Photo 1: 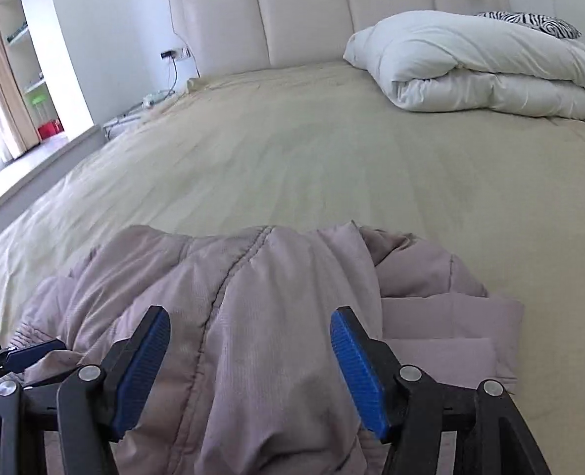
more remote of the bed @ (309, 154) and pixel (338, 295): bed @ (309, 154)
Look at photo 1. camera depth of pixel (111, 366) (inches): 2.7
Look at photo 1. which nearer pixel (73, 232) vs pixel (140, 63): pixel (73, 232)
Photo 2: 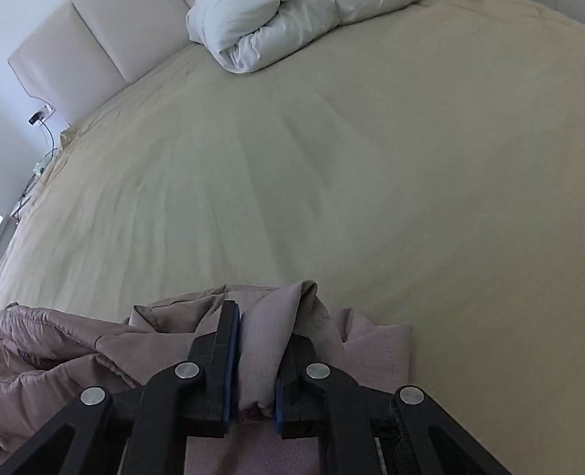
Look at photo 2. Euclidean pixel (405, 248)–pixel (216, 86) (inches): 26.5
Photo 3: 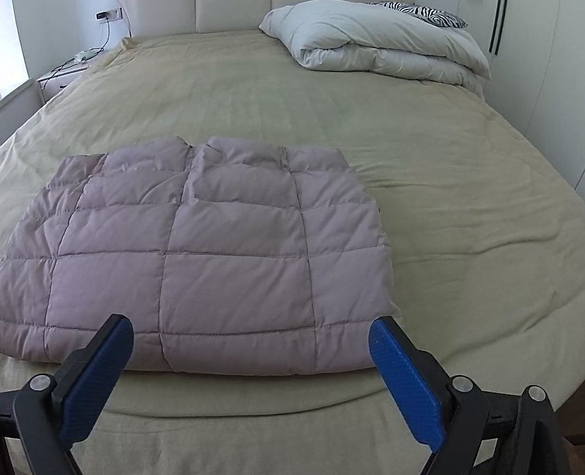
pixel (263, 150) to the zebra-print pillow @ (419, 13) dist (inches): 49.2
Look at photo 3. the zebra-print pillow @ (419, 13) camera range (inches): 40.2
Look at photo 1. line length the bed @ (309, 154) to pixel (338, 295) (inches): 15.8
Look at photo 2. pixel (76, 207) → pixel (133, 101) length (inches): 24.7
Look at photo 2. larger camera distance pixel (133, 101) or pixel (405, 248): pixel (133, 101)
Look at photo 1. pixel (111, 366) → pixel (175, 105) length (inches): 51.4
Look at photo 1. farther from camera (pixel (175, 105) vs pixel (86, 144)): pixel (86, 144)
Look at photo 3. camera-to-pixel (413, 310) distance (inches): 13.4
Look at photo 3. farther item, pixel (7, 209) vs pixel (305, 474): pixel (7, 209)
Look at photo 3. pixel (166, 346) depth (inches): 9.2
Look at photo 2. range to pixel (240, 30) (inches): 19.8
